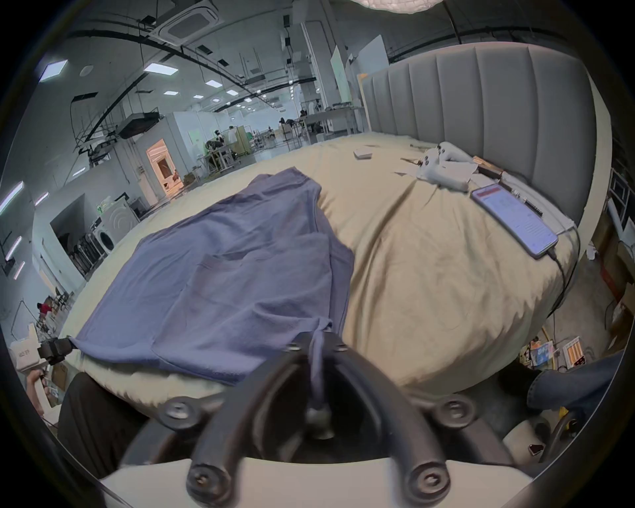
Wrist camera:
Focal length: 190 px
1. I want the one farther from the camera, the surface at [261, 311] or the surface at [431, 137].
The surface at [431, 137] lies farther out.
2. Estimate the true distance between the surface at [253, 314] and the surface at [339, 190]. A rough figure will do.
I'd say 29 cm.
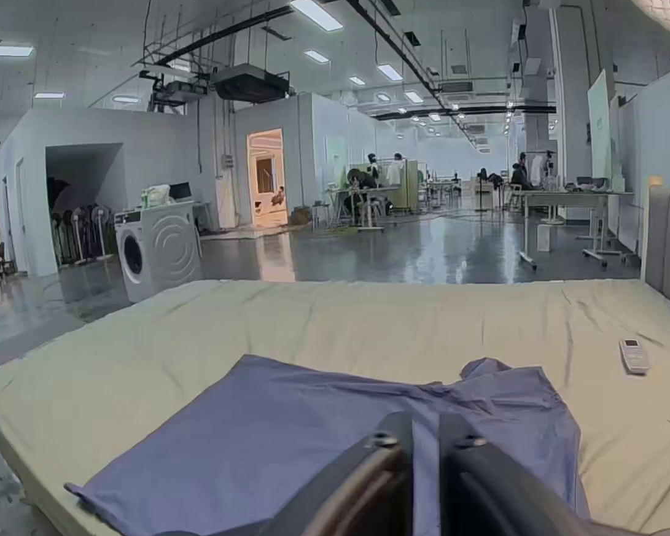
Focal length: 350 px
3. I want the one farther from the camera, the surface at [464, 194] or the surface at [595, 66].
The surface at [464, 194] lies farther out.
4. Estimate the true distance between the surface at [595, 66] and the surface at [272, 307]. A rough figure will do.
I'd say 661 cm.
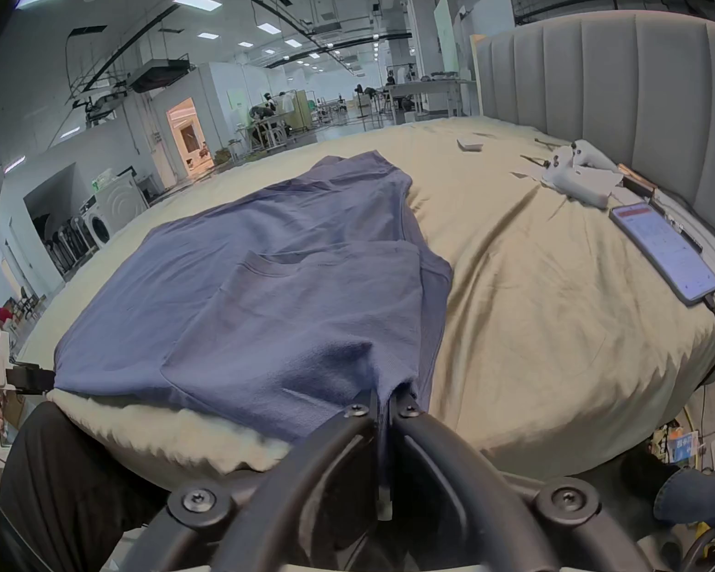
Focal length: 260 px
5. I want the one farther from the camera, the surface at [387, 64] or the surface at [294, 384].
The surface at [387, 64] lies farther out.
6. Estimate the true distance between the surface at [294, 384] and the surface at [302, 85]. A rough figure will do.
I'd say 823 cm.
